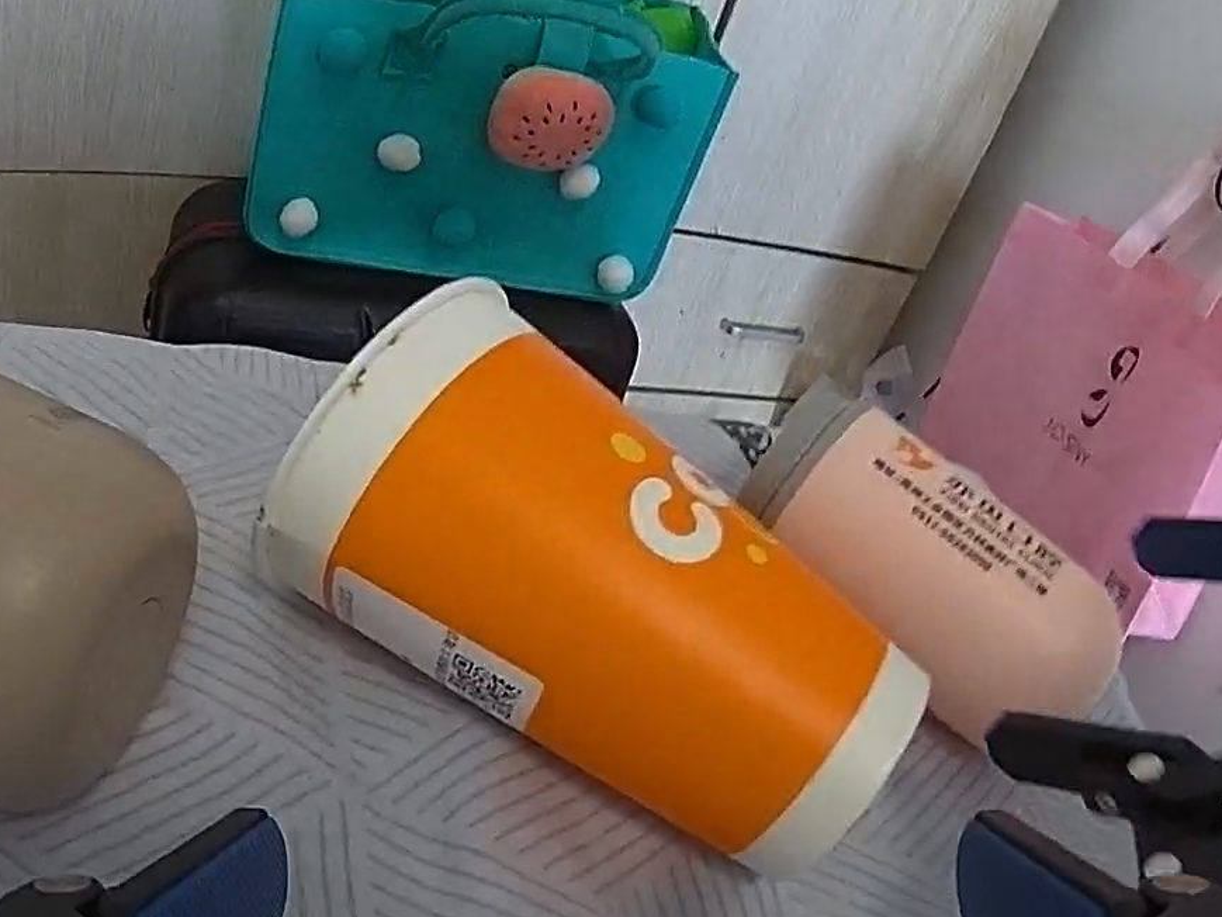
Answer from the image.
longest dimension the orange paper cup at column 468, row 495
about 5.4 inches
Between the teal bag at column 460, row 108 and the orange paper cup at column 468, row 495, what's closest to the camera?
the orange paper cup
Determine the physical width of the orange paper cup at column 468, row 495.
about 2.6 inches
